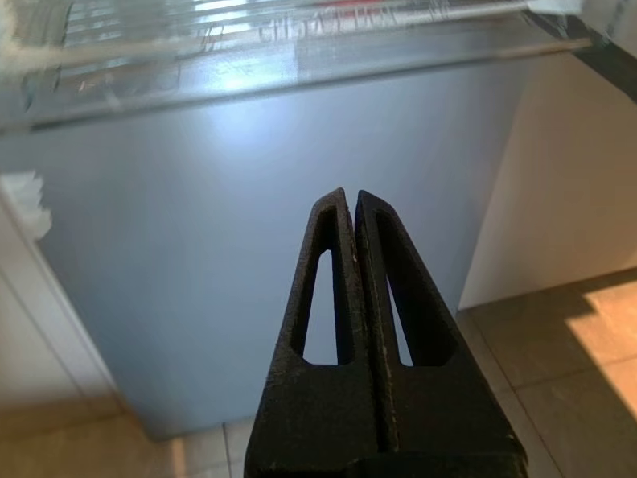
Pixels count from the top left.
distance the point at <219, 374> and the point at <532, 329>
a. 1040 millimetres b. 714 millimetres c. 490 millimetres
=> b
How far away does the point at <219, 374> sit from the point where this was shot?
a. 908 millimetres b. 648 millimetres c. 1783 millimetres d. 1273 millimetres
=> a
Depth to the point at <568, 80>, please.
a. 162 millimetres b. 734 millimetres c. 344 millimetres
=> b
